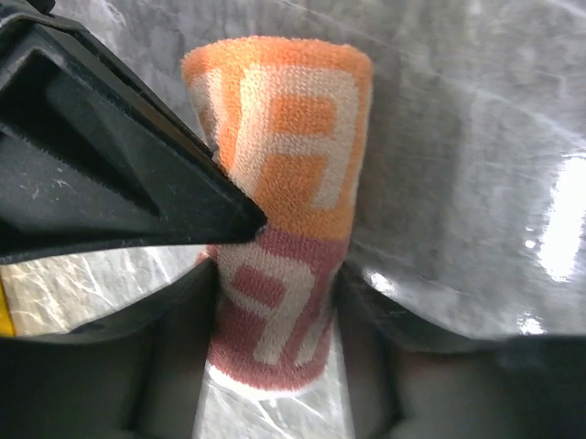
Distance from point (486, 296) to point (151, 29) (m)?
Around 0.193 meters
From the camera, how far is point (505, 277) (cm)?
Around 13.4 centimeters
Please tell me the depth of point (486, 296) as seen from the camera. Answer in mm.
Around 140 millimeters
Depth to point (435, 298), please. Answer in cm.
Around 14.9 centimeters
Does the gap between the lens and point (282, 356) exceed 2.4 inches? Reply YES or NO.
YES
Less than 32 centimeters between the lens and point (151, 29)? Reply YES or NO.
YES
